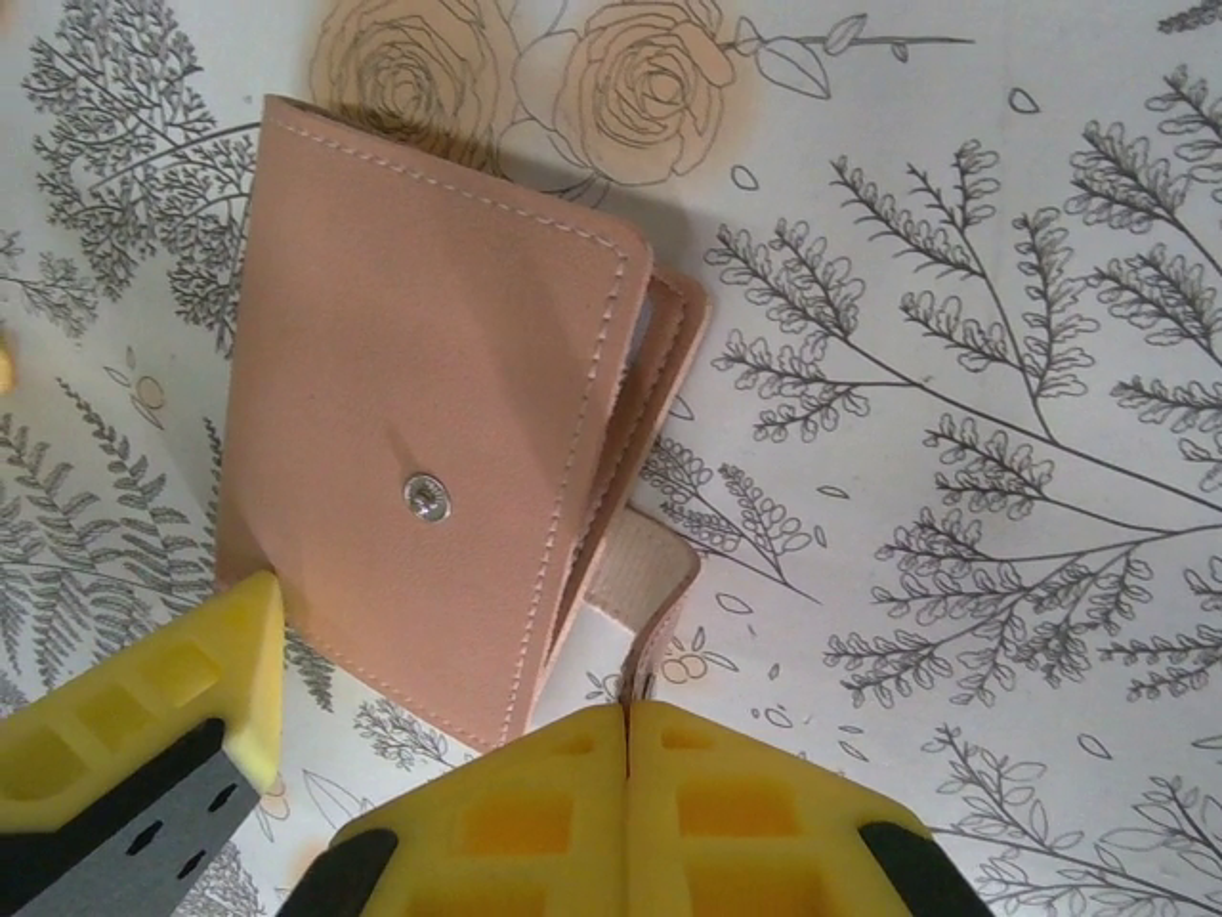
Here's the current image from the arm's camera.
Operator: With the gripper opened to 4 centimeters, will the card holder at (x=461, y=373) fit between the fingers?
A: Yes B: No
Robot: B
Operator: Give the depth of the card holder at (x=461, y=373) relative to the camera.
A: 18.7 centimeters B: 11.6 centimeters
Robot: B
